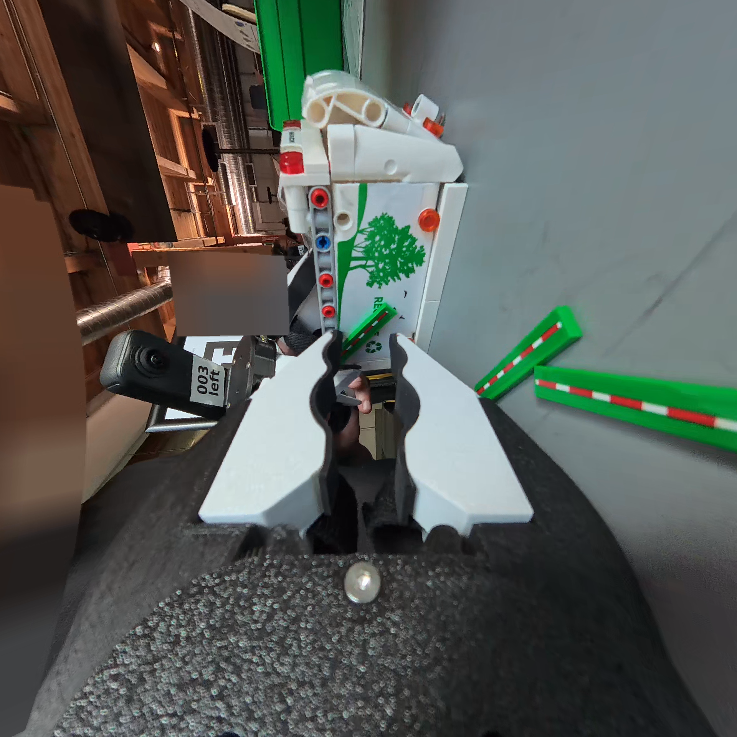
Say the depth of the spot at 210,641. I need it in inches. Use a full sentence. In camera coordinates, the spot at 210,641 has a depth of 1.7 inches.
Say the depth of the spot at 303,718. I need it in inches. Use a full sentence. In camera coordinates, the spot at 303,718 has a depth of 1.5 inches.
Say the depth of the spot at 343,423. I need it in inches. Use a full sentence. In camera coordinates, the spot at 343,423 has a depth of 10.7 inches.
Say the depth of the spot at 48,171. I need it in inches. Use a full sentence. In camera coordinates, the spot at 48,171 has a depth of 122.5 inches.
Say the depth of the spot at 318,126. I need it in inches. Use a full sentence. In camera coordinates, the spot at 318,126 has a depth of 4.1 inches.
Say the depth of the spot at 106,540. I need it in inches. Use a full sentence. In camera coordinates, the spot at 106,540 has a depth of 9.9 inches.
